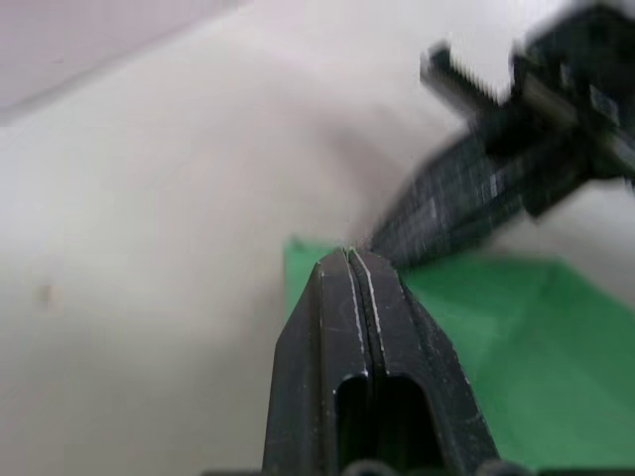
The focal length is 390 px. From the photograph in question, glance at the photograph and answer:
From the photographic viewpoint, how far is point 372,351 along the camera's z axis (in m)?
0.06

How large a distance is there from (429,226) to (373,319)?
0.210 feet

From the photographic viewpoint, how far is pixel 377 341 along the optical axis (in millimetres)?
62

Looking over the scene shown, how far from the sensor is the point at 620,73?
109mm

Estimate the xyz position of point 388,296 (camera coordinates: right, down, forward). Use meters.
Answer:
(0.013, 0.011, 0.070)

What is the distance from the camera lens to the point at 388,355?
59 mm

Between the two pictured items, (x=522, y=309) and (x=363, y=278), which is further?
(x=522, y=309)

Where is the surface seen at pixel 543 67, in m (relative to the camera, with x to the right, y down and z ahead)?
(0.068, -0.051, 0.117)

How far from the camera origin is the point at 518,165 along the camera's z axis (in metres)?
0.12

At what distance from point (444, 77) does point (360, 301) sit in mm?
133

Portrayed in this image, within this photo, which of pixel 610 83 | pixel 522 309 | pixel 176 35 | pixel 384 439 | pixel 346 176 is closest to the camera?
pixel 384 439

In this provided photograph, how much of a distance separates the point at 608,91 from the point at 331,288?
4.05 inches

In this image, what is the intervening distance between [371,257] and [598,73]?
3.59 inches

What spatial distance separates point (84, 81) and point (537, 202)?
0.20 metres

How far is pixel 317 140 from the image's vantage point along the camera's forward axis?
186 millimetres

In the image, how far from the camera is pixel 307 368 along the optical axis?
0.198 ft

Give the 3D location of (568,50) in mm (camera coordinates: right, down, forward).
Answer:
(74, -56, 115)

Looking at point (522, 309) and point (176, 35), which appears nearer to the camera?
point (522, 309)

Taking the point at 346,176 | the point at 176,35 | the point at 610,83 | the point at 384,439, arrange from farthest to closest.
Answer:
1. the point at 176,35
2. the point at 346,176
3. the point at 610,83
4. the point at 384,439

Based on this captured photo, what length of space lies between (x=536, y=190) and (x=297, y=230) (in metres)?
0.08

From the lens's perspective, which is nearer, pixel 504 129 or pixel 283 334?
pixel 283 334

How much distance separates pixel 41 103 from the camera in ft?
0.56

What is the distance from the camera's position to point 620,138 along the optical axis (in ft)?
0.36
